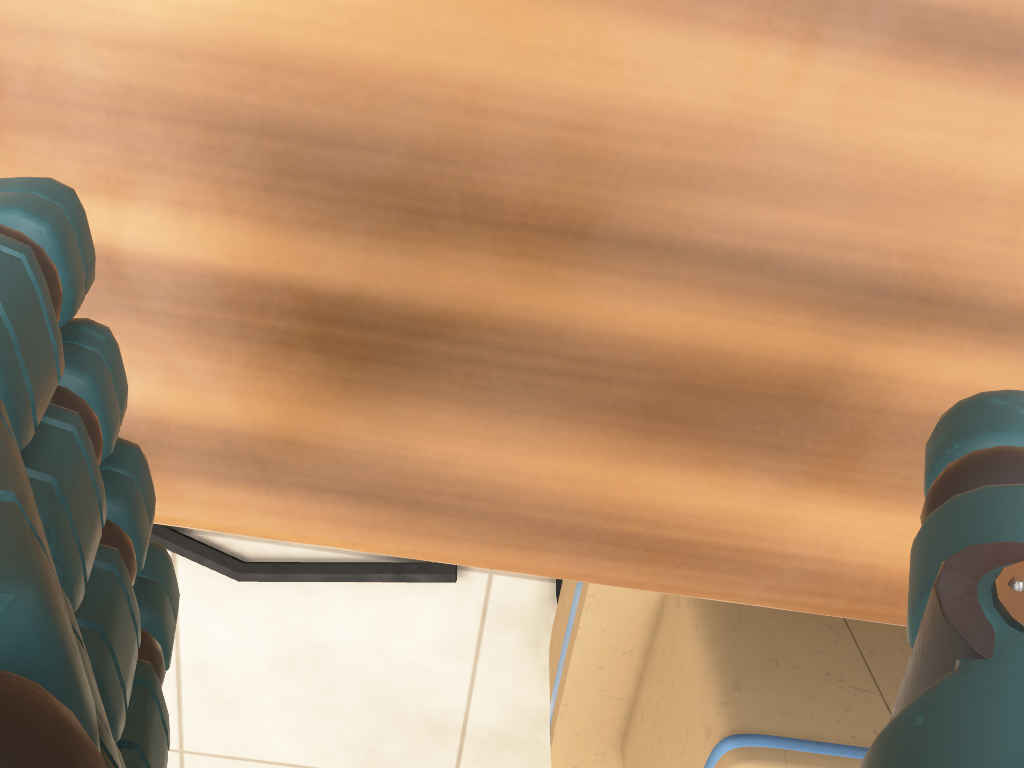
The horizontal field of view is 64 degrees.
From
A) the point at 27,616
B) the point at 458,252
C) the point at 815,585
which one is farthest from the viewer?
the point at 815,585

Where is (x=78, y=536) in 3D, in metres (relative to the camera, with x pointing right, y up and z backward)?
(-0.065, -0.023, -0.124)

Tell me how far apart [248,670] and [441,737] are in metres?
0.32

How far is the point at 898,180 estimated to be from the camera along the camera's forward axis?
0.19m

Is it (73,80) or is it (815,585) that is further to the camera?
(815,585)

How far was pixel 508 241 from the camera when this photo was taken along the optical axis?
203 millimetres

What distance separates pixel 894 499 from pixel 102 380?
20.3 centimetres

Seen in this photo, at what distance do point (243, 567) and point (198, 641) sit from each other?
183 mm

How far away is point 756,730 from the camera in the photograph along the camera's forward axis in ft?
2.29

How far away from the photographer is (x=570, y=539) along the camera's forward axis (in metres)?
0.24

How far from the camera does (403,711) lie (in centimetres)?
129.7

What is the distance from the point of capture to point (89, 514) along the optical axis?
13.1cm

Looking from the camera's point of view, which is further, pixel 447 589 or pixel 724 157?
pixel 447 589

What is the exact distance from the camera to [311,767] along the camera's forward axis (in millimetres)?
1359

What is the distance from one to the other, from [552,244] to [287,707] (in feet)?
4.19

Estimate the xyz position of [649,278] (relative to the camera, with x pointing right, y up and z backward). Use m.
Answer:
(0.034, 0.026, -0.206)

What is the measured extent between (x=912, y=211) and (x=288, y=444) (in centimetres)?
17.1

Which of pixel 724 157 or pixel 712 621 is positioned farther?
pixel 712 621

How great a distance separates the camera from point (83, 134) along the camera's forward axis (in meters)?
0.19

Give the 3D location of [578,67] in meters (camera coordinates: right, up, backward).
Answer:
(0.015, 0.071, -0.185)

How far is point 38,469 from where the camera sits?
118 millimetres

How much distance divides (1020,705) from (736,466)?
137 millimetres

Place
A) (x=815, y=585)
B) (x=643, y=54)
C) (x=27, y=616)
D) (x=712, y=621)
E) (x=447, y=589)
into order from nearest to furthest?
(x=27, y=616) → (x=643, y=54) → (x=815, y=585) → (x=712, y=621) → (x=447, y=589)
